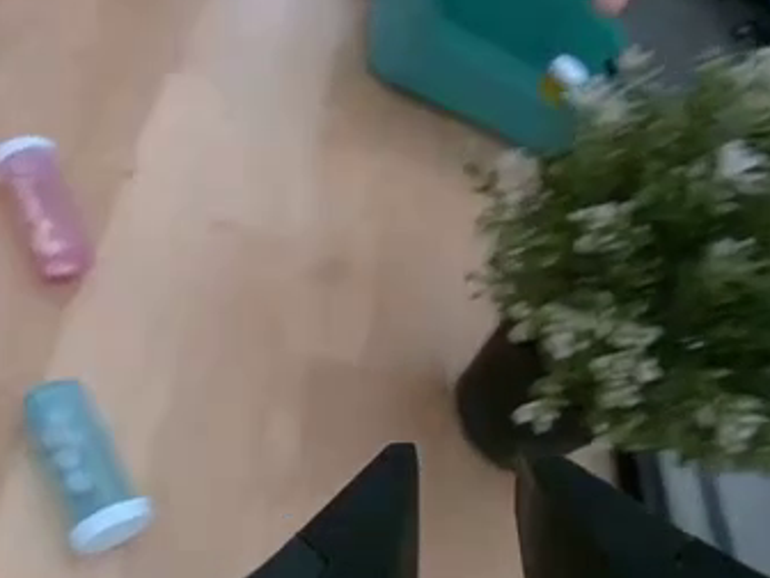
(1) Which of right or left would make the claim 'the plant at (713, 246) isn't on the gripper's ___' a lie, judging by the camera view?
Solution: Right
(2) If a push sent the plant at (713, 246) sliding away from the pink bottle at (26, 157), which direction would it head from the camera's viewpoint, left or right?
Solution: Right
